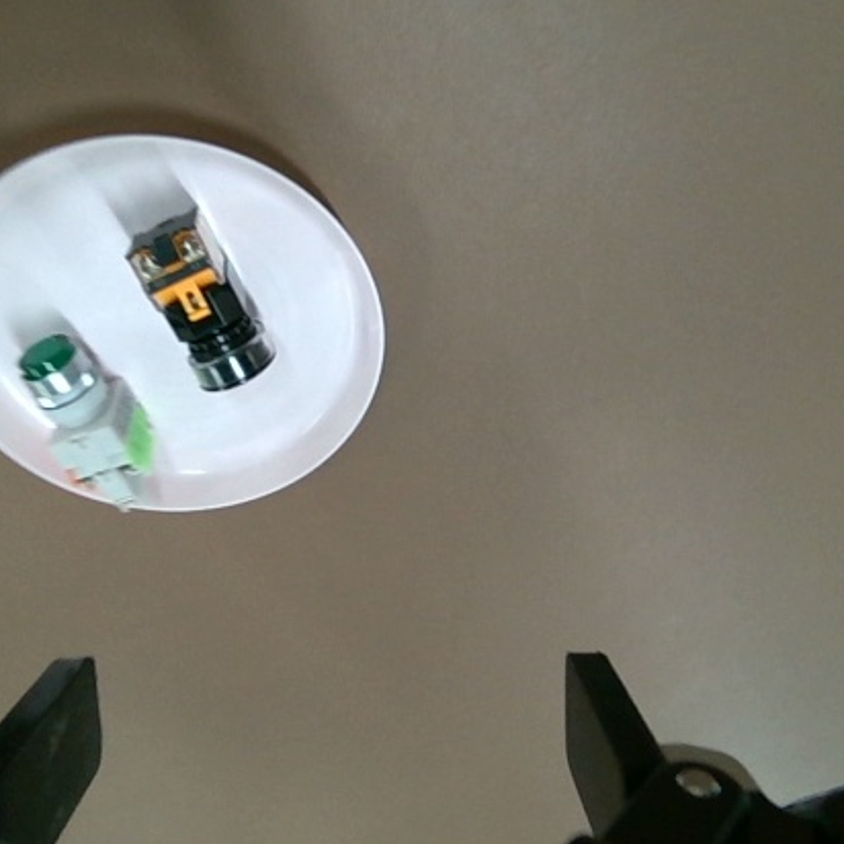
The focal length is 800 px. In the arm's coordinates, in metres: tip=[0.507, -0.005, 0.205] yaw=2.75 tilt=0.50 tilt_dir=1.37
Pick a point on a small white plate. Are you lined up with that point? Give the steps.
Small white plate: pixel (31, 265)
Where the gripper would land: (301, 253)
Gap right in the image ≈ -0.108 m
Gap up in the image ≈ 0.001 m
Image right, in the arm's axes = (cos(yaw), sin(yaw)) = (cos(2.75), sin(2.75)) = (-0.924, 0.382)
Image up, in the arm's axes = (-sin(yaw), cos(yaw)) = (-0.382, -0.924)
Move = gap right × image right + gap up × image up = -0.108 × (-0.924, 0.382) + 0.001 × (-0.382, -0.924) = (0.099, -0.042) m
New position = tip + move = (0.507, -0.005) + (0.099, -0.042) = (0.606, -0.047) m
Distance to move = √(0.099² + (-0.042)²) = 0.108 m
Lined up (within 0.02 m)? 0.108 ≥ 0.02, so no
